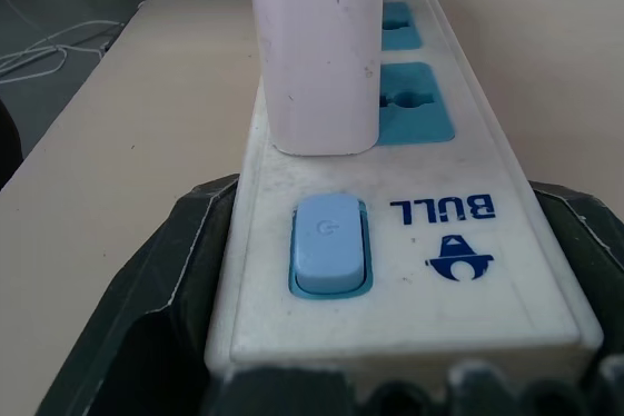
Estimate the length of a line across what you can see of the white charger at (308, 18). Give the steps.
Physical span ≈ 2.2 cm
Edges: (255, 18), (382, 18)
Apparent span = 382 − 255 = 127 px
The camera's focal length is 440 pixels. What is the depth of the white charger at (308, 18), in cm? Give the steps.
Distance = focal length × physical span / apparent span = 440 × 2.2 / 127 = 7.6 cm
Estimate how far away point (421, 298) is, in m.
0.065
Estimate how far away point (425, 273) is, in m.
0.067
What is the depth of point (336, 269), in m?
0.066
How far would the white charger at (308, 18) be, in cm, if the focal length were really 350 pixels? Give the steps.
Distance = focal length × physical span / apparent span = 350 × 2.2 / 127 = 6.1 cm
